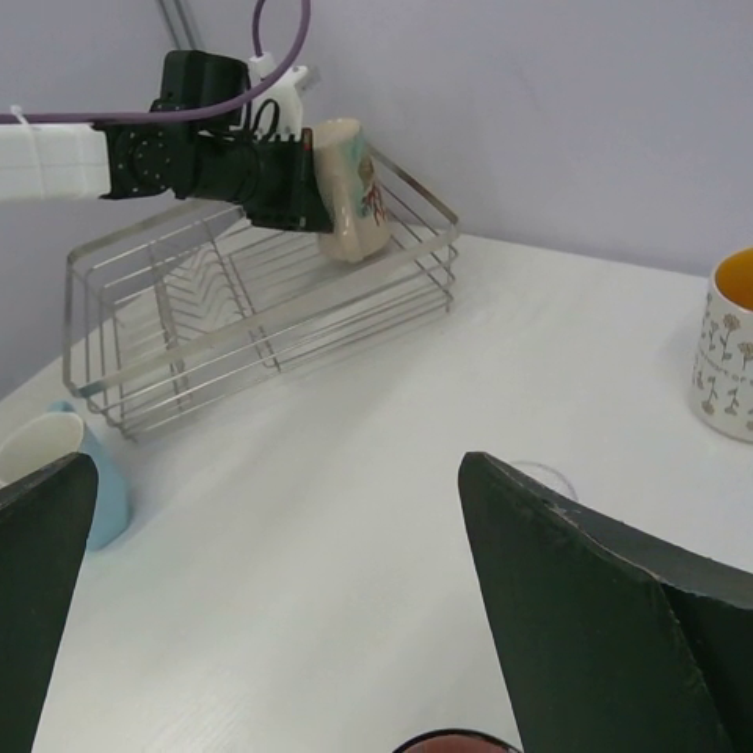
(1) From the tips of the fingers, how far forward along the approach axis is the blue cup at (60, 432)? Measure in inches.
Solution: Roughly 8.9 inches ahead of the tips.
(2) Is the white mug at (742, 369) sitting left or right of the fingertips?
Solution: I'd say right.
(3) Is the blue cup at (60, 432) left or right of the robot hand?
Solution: Left, as far as I can tell.
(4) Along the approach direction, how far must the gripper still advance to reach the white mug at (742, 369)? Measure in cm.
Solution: The white mug at (742, 369): 18.7 centimetres.
